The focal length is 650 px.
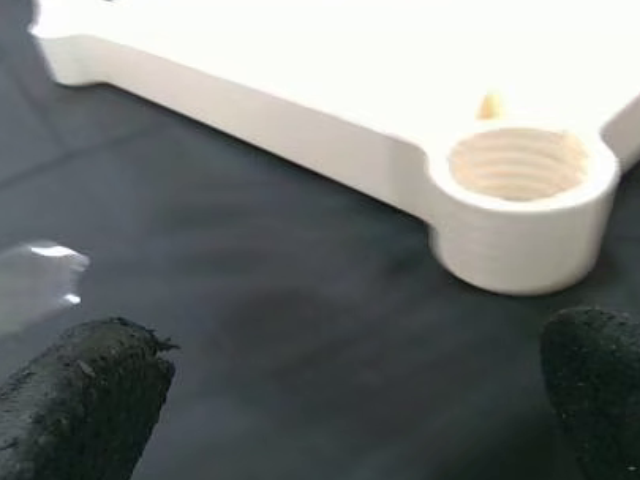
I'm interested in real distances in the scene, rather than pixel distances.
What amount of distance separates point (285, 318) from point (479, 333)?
72 millimetres

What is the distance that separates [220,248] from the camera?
28.5 cm

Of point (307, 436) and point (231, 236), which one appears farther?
point (231, 236)

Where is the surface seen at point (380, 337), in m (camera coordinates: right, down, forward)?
(0.022, 0.035, 0.233)

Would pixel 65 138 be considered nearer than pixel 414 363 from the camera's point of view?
No

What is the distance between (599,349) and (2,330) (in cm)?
24.5

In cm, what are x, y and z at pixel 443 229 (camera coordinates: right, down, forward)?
(4.4, -0.3, 23.5)

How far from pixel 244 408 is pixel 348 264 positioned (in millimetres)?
77

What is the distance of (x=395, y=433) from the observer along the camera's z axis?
7.91 inches

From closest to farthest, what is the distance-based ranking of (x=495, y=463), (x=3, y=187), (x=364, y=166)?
(x=495, y=463), (x=364, y=166), (x=3, y=187)

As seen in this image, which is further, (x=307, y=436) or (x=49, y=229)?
(x=49, y=229)

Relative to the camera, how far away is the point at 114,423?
81mm

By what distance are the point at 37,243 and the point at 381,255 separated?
0.167 metres

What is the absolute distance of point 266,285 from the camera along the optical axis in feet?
0.858

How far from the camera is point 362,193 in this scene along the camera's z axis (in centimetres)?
29.2

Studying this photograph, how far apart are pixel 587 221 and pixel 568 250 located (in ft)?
0.037

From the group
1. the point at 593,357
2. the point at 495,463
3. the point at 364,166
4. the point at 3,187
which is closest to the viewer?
the point at 593,357

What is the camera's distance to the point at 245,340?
0.787ft

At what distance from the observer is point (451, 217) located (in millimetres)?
224

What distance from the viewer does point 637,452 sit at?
7.7 centimetres

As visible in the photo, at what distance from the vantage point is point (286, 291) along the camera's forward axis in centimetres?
25.7

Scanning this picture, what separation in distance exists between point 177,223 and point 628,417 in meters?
0.250

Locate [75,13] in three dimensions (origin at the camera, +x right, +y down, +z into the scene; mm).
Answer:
(-163, -150, 435)
